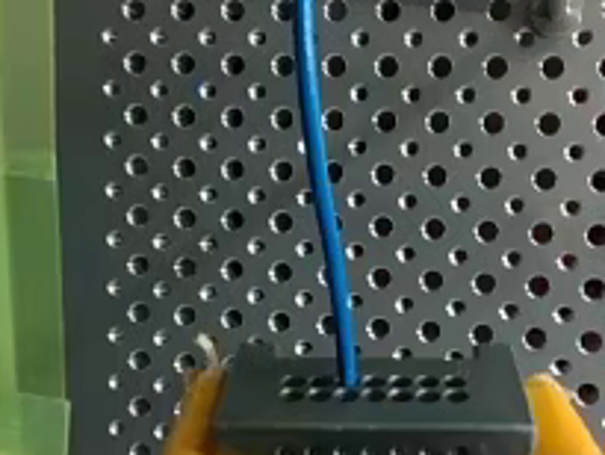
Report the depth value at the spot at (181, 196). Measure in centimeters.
I'd estimate 35.8 cm.
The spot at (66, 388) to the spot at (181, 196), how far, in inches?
Somewhere around 3.9 in.
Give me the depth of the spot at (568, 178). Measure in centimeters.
Estimated at 32.0 cm.
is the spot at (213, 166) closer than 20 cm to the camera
no
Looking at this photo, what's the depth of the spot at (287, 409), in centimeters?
It's about 11.4 cm away.
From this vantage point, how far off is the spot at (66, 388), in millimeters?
Around 381 mm.
